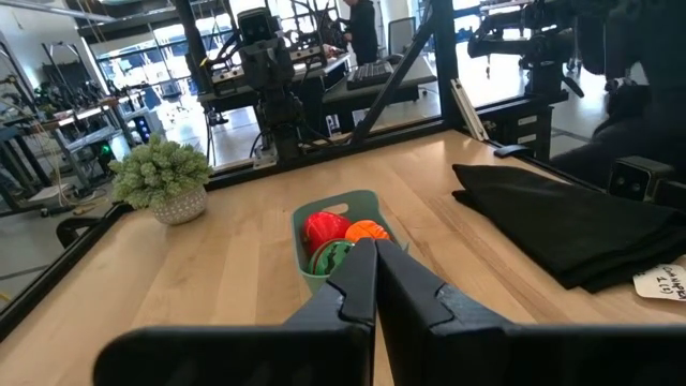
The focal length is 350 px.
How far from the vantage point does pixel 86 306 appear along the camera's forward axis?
1.403ft

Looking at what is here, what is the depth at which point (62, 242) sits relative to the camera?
24.40 inches

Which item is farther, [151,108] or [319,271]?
[151,108]

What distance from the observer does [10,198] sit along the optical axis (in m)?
3.351

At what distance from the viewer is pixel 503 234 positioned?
1.273ft

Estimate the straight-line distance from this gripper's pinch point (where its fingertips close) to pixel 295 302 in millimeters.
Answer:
270

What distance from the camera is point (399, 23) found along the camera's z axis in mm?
4374

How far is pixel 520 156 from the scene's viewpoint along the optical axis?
571 millimetres

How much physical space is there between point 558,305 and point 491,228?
12.6 centimetres

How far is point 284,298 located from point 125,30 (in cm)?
493.4

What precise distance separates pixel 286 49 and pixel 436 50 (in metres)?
0.336

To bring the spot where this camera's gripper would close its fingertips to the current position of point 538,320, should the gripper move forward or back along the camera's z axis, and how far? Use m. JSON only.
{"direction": "forward", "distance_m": 0.168}

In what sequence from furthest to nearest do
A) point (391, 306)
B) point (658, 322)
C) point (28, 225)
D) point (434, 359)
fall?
1. point (28, 225)
2. point (658, 322)
3. point (391, 306)
4. point (434, 359)

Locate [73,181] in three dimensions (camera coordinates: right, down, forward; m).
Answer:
(-2.858, -0.155, 3.605)

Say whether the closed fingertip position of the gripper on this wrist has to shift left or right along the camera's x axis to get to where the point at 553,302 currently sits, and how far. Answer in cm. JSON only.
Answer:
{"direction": "right", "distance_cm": 16.4}

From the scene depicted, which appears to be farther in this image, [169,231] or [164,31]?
[164,31]

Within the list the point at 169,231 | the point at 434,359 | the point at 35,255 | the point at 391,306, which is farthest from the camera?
the point at 35,255

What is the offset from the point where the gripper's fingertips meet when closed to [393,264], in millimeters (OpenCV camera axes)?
(2, -2, -24)

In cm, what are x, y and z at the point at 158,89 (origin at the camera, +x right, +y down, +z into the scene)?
(-227.5, -129.7, 417.7)

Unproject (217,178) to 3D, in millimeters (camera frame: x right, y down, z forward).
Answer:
(-270, -38, 727)

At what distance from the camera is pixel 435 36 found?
698 mm

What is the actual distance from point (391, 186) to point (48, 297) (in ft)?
1.673

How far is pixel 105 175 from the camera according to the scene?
156.44 inches

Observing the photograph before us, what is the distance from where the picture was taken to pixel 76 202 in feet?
11.174

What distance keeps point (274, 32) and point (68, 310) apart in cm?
48.1

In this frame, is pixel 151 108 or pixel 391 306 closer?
pixel 391 306

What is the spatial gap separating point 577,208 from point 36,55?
5269mm
